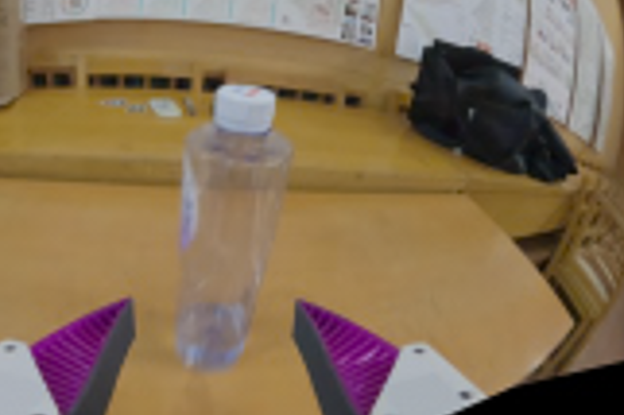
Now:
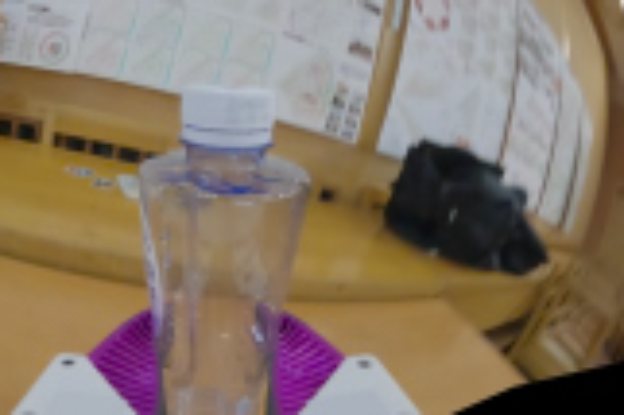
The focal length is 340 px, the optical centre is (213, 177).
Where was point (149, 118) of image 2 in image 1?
[173, 47]
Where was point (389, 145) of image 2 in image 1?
[408, 49]
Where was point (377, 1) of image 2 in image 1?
out of view
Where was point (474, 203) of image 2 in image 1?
[492, 102]
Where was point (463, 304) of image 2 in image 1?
[490, 204]
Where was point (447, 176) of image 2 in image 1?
[462, 74]
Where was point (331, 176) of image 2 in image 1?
[354, 82]
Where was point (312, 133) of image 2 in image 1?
[329, 42]
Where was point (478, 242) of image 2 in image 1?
[500, 142]
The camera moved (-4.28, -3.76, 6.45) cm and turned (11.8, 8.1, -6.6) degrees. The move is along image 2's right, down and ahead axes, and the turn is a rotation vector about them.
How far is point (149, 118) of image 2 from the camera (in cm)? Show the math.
In image 1: (173, 47)
Lens distortion: too large to triangulate
Depth ≈ 87.5 cm
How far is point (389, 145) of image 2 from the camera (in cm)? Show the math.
In image 1: (408, 49)
Lens distortion: too large to triangulate
Depth ≈ 101.1 cm
